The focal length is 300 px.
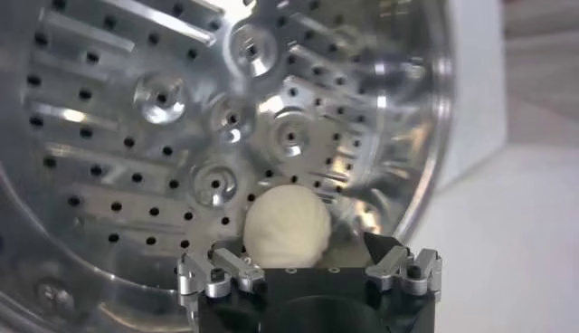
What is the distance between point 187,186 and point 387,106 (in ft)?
0.593

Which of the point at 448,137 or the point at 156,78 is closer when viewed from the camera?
the point at 156,78

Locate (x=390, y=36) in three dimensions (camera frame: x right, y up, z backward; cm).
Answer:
(8.0, 10.9, -24.0)

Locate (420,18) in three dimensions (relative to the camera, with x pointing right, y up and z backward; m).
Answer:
(0.093, 0.111, -0.213)

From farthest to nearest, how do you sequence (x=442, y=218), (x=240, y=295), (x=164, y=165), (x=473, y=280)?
(x=442, y=218), (x=473, y=280), (x=164, y=165), (x=240, y=295)

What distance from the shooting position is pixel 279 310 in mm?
135

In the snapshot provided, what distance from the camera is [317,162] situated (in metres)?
0.259

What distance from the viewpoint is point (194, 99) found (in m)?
0.209

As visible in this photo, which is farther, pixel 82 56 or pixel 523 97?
pixel 523 97

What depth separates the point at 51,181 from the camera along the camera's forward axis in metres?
0.185

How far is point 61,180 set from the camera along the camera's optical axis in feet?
0.614

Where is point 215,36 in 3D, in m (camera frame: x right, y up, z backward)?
(-0.053, 0.094, -0.206)

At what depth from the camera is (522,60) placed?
95.6cm

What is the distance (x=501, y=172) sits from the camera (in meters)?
0.570

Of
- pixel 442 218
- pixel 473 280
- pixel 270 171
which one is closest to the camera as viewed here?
pixel 270 171

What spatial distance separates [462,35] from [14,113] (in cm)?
60.1

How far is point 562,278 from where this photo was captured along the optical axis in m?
0.373

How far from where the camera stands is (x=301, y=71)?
9.38 inches

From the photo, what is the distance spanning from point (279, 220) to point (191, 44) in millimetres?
146

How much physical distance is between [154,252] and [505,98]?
0.686 metres

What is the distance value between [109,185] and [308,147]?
0.149m

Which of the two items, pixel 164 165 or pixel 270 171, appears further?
pixel 270 171

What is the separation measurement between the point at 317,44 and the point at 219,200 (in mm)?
147
